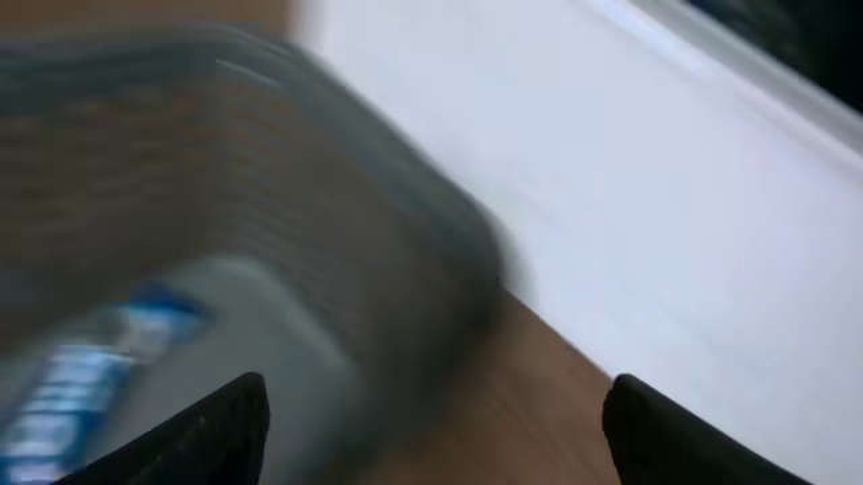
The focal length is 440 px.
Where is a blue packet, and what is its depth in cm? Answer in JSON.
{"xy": [58, 419], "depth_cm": 33.4}
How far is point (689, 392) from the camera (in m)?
0.518
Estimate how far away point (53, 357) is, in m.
0.365
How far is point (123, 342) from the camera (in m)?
0.391
